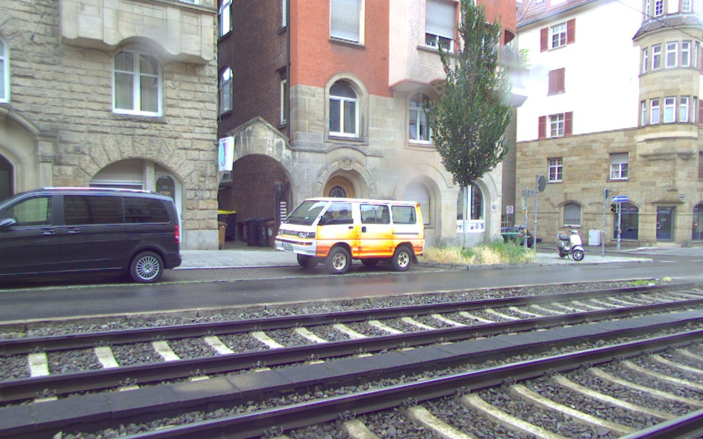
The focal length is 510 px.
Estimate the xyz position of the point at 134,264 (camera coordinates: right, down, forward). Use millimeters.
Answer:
(-4528, 899, 10193)

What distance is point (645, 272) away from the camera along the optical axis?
14.7 meters

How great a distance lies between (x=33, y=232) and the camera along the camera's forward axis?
9.10 m

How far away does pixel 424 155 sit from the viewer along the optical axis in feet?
69.9

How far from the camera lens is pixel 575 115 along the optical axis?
126 ft

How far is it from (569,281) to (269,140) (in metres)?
10.1

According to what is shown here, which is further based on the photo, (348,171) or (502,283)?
(348,171)

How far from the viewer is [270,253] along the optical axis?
15.6 meters

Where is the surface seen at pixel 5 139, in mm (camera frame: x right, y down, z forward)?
(-9101, -2014, 12612)

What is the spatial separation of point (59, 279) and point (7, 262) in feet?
3.50

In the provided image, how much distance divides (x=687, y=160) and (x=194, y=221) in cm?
3298

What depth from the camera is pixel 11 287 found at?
8915 millimetres

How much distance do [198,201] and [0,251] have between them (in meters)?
7.17

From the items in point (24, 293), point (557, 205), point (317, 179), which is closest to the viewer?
point (24, 293)

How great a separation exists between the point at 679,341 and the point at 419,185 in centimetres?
1489

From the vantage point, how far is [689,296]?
10912 millimetres

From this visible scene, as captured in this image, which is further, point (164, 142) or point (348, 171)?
point (348, 171)

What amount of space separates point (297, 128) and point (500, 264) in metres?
8.12

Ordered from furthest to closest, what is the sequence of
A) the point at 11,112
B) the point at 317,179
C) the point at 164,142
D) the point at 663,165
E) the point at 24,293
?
1. the point at 663,165
2. the point at 317,179
3. the point at 164,142
4. the point at 11,112
5. the point at 24,293

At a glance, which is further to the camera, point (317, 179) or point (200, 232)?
point (317, 179)

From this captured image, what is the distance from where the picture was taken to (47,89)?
13173 millimetres

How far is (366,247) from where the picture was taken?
13836 mm

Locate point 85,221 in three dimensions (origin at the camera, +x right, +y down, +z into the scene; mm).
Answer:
(-5225, 37, 9527)
